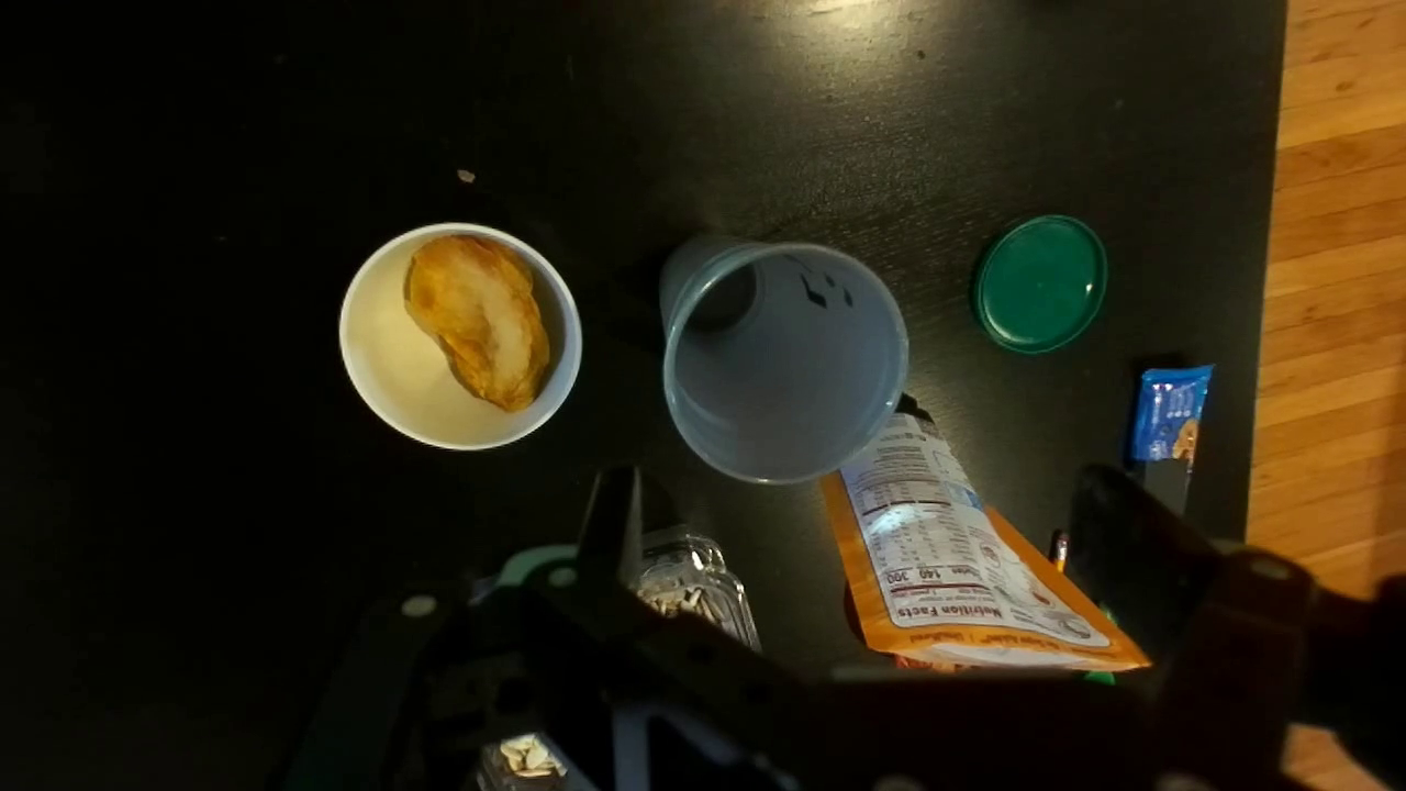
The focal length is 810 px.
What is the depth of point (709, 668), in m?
0.089
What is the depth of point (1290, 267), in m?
1.385
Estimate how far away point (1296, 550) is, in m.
1.613
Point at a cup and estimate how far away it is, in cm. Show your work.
Position in the image: (408, 386)
Endpoints: (339, 336), (581, 336)
Size in pixels = 581 - 339 = 242 px
True size ≈ 11.6 cm
Distance from the camera = focal length · true size / size in pixels = 810 · 11.6 / 242 = 38.8 cm
